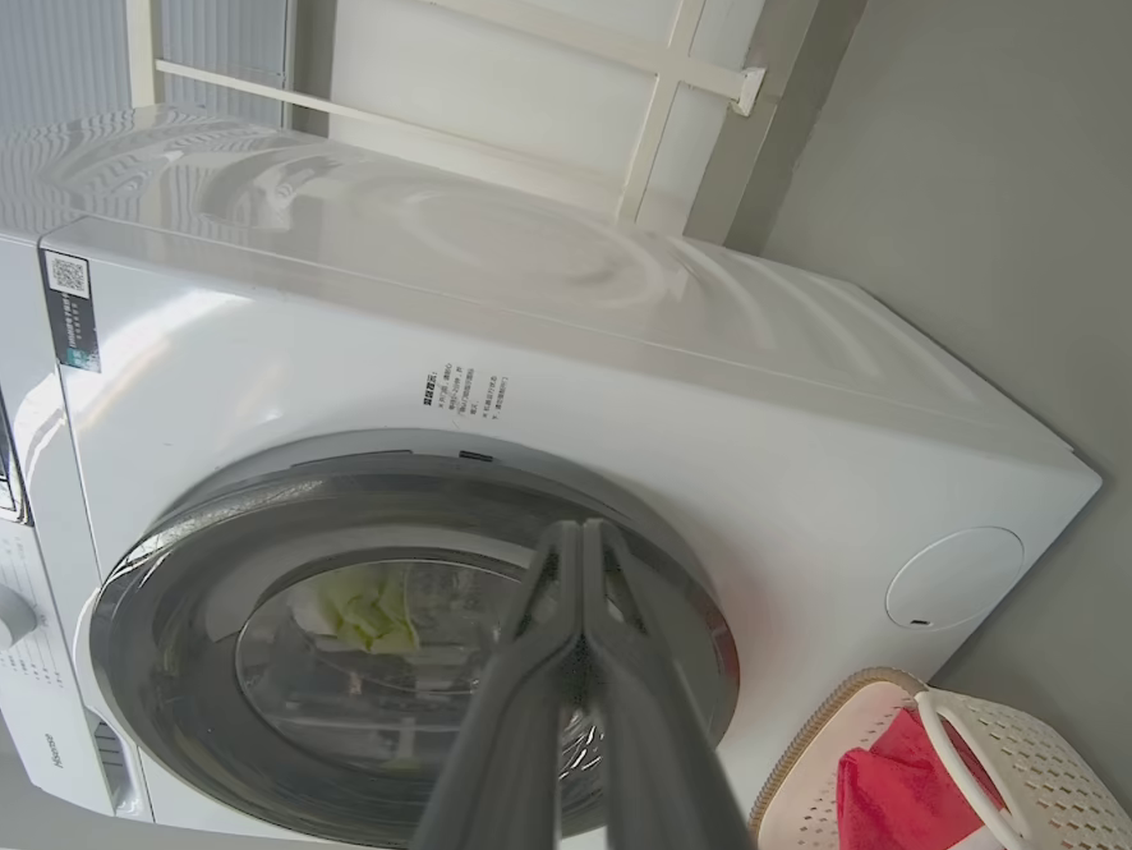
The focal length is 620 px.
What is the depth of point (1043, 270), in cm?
49.5
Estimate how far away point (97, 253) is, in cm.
30.6
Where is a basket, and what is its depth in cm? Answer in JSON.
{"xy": [1070, 837], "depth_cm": 32.1}
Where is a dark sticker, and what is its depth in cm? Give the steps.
Location: (70, 313)
Edges: (63, 255), (77, 368)
Size in pixels = √((77 − 63)² + (368 − 255)²) = 114 px
Real size ≈ 6.1 cm
Depth = focal length × real size / size in pixels = 620 × 6.1 / 114 = 33.2 cm
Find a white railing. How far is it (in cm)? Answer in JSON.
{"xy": [667, 60], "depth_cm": 90.4}
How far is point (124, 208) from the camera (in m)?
0.35
